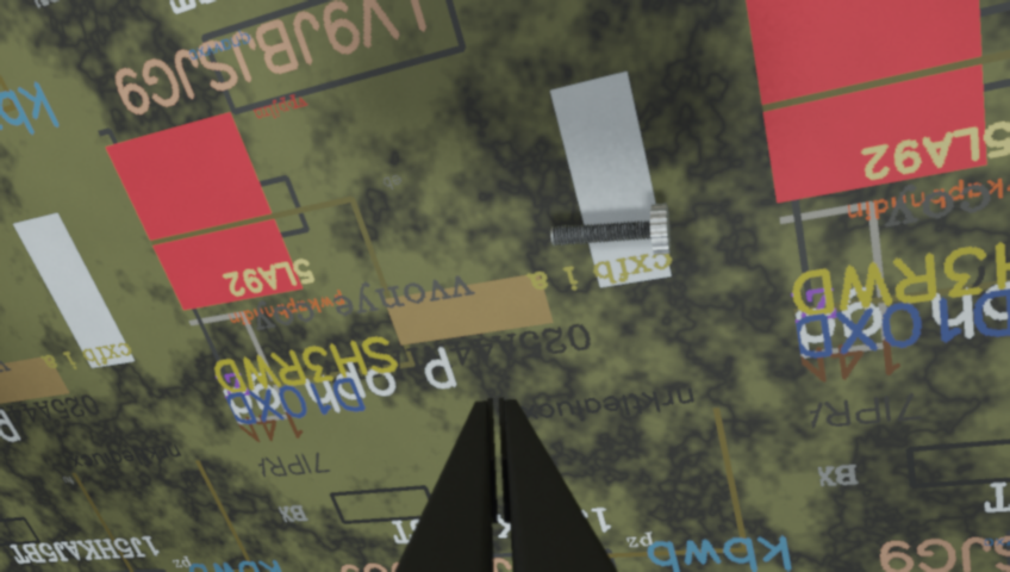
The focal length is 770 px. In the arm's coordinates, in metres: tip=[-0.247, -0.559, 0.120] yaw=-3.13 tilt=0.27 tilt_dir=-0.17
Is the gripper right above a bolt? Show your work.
Bolt: pixel (621, 231)
Going straight down, the gripper lands at: (584, 216)
Offset right in the picture ≈ 0.012 m
Offset up in the picture ≈ 0.000 m
Picture right, in the arm's axes = (cos(yaw), sin(yaw)) = (cos(-3.13), sin(-3.13)) = (-1.000, -0.012)
Picture up, in the arm's axes = (-sin(yaw), cos(yaw)) = (0.012, -1.000)
Move = offset right * picture right + offset up * picture up = 0.012 * (-1.000, -0.012) + 0.000 * (0.012, -1.000) = (-0.012, 0.000) m
New position = tip + move = (-0.247, -0.559) + (-0.012, 0.000) = (-0.259, -0.559) m
Length of the move = sqrt((-0.012)^2 + 0.000^2) = 0.012 m
Lined up (within 0.02 m)? 0.012 < 0.02, so yes
